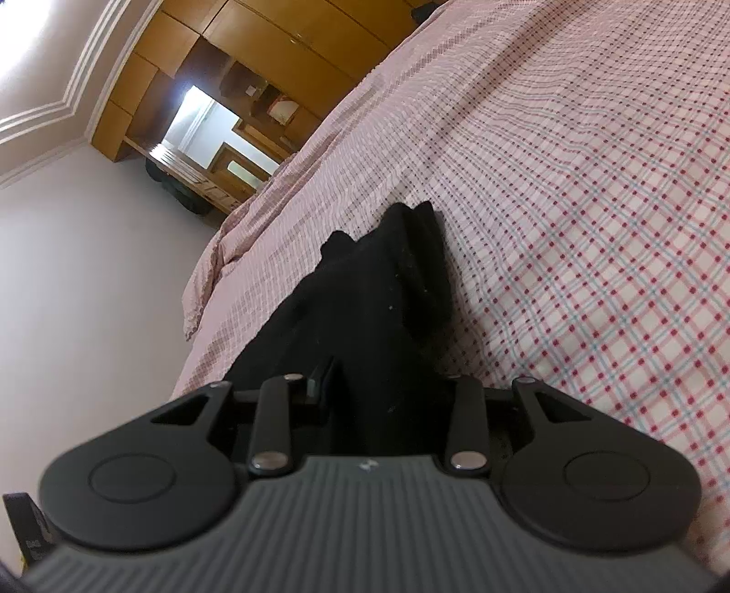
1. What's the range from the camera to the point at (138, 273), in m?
2.22 meters.
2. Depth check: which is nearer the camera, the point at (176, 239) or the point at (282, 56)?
The point at (282, 56).
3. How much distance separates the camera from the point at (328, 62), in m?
2.32 meters.
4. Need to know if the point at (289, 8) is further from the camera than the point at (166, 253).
Nope.
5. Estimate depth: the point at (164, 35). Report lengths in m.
1.94 meters.
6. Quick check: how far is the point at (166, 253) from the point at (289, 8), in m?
2.36 meters.
